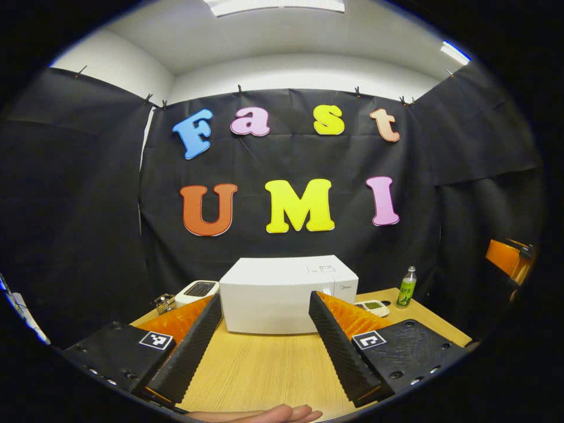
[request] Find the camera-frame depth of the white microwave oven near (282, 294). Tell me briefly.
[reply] I'd estimate 46.3 cm.
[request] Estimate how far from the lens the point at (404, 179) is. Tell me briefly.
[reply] Maybe 85.8 cm.
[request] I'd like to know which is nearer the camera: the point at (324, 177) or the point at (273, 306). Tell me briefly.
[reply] The point at (273, 306) is closer to the camera.
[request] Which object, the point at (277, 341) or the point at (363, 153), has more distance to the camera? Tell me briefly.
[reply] The point at (363, 153), it's more distant.
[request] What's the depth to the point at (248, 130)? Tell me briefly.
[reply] 93.9 cm.
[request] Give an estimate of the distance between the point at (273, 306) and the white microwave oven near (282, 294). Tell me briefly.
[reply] Best guess: 5.7 cm.
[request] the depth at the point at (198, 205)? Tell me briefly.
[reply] Close to 87.5 cm.
